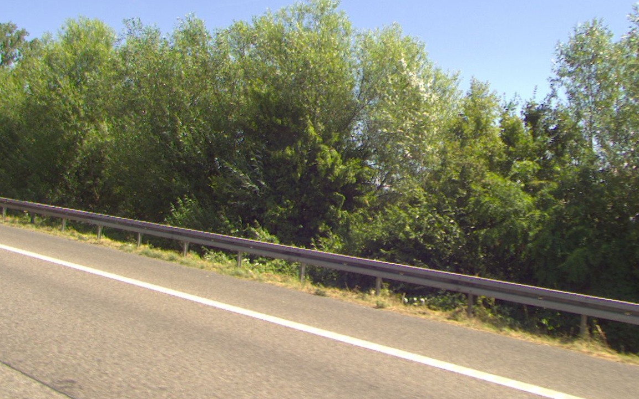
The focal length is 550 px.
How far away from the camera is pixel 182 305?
810cm

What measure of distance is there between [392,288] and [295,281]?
2548 millimetres

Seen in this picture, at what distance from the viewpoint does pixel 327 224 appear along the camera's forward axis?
17.6 meters

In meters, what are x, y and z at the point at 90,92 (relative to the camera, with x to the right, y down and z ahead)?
(-9.52, -4.29, 23.82)

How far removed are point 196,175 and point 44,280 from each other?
10.7 metres

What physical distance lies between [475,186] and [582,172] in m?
2.64

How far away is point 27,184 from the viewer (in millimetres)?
25785

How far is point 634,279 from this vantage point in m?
11.1

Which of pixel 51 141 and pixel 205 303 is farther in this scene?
pixel 51 141

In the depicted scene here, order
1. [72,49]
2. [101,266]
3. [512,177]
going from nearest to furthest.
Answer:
[101,266], [512,177], [72,49]

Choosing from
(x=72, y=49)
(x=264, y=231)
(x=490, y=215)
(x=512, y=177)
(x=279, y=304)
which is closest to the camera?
(x=279, y=304)

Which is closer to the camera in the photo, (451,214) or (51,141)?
(451,214)

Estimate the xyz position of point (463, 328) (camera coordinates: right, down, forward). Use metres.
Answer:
(2.40, 2.06, 8.86)

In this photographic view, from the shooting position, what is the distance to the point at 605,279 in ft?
37.3

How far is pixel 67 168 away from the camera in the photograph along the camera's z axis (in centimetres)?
2456

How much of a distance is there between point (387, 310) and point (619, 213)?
7.04 m

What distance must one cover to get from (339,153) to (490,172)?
5954 mm

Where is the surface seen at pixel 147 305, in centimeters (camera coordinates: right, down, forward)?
(-238, 142, 778)

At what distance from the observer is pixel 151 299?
812cm

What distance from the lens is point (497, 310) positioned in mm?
11488

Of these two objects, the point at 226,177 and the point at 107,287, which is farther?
the point at 226,177

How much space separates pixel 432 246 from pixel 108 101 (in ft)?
40.9

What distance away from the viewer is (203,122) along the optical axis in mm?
18595
